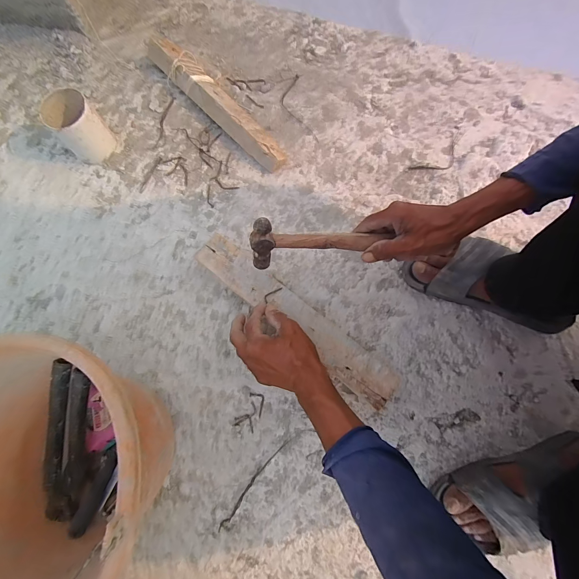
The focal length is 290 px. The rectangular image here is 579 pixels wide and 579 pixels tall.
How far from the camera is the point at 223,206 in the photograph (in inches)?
20.59

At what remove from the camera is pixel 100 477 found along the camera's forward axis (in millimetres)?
413

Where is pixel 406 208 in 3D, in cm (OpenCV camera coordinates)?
(14.1, -9.7, 35.5)

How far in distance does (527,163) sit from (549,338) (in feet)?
1.03

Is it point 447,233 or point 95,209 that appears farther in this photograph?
point 95,209

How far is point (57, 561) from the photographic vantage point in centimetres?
35.0

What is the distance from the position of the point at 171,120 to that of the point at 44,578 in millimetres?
686

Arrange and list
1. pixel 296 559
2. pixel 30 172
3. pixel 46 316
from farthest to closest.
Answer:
pixel 30 172, pixel 46 316, pixel 296 559

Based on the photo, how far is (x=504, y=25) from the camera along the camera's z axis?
102.1 cm

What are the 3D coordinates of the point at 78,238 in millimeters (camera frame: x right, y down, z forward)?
(-362, -88, 505)

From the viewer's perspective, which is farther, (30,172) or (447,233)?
(30,172)

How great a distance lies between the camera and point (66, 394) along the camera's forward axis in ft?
1.04

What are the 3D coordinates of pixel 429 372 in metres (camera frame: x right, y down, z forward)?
(0.218, 0.129, 0.457)

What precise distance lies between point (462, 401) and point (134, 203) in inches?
24.92

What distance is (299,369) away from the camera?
13.80 inches

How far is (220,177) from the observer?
0.54 metres

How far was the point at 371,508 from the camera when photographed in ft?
0.81

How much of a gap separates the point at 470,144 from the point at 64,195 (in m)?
0.75

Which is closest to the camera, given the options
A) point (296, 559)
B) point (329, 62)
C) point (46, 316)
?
point (296, 559)

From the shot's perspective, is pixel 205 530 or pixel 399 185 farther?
pixel 399 185

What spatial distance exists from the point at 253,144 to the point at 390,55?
36.5cm

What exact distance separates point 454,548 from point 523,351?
36.9 centimetres

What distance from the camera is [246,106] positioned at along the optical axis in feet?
1.90
